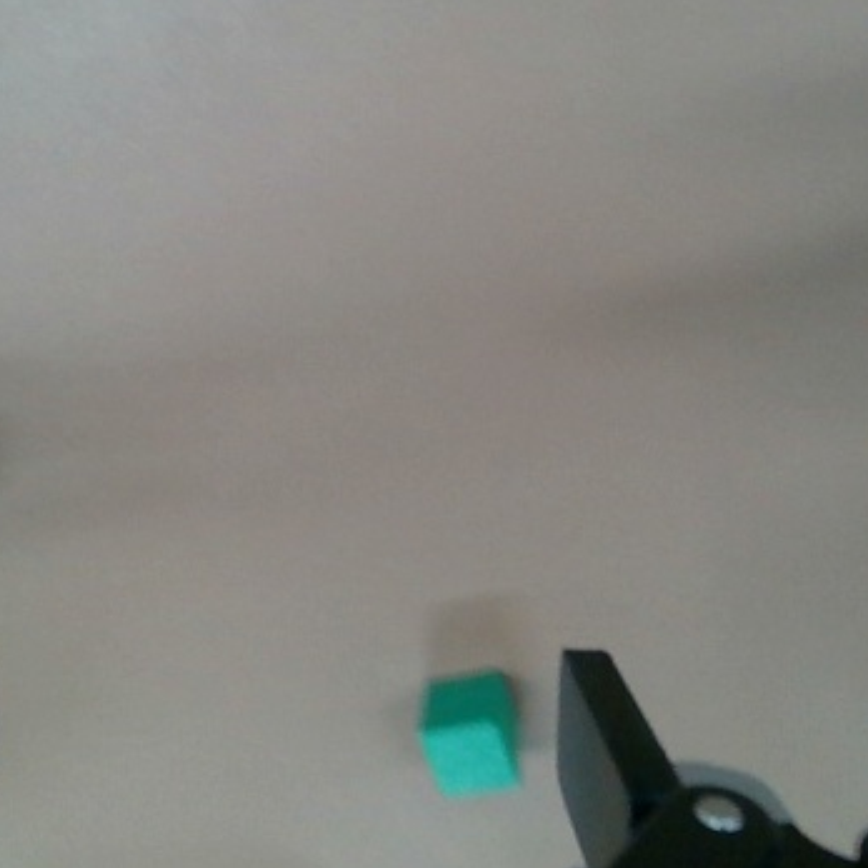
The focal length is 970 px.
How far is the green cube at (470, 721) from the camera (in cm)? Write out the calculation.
Physical size ≈ 6.9 cm
Edges: (470, 674), (470, 796)
Size in the image = 796 - 674 = 122 px
Depth = focal length × physical size / size in the image = 970 × 6.9 / 122 = 54.9 cm
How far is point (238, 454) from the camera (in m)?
0.585
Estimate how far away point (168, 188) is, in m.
0.541
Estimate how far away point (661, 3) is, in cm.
46.9
